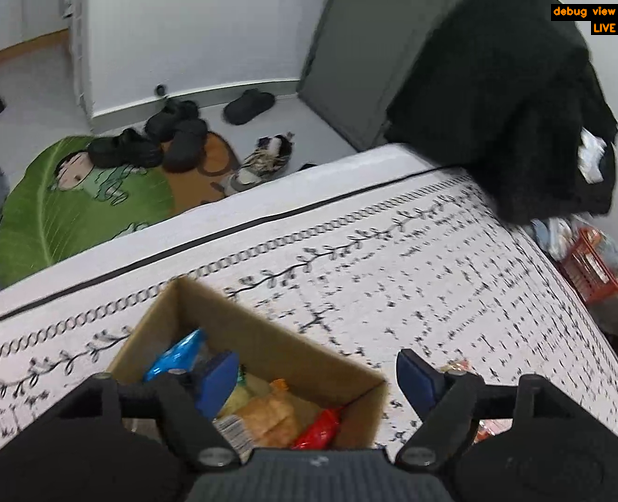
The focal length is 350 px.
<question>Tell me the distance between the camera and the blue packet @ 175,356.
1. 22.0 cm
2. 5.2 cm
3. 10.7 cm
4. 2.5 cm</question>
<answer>1.</answer>
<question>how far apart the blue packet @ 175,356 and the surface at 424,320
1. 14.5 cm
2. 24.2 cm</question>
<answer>2.</answer>
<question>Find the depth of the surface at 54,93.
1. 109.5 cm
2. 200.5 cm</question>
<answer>1.</answer>
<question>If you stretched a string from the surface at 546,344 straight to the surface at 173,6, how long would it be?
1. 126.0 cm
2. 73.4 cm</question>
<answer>1.</answer>
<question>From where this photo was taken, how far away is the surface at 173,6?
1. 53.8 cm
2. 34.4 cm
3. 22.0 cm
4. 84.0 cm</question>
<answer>4.</answer>
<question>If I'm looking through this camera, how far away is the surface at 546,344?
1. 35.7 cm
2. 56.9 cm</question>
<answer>1.</answer>
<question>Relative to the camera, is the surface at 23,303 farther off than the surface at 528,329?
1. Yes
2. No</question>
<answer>2.</answer>
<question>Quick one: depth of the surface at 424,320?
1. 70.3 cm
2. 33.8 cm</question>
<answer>2.</answer>
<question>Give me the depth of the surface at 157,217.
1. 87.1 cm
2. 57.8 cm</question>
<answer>1.</answer>
